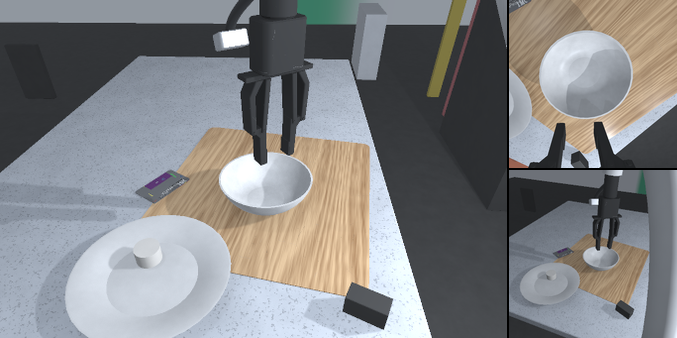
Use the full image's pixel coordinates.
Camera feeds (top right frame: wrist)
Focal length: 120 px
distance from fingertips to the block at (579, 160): 19.6 cm
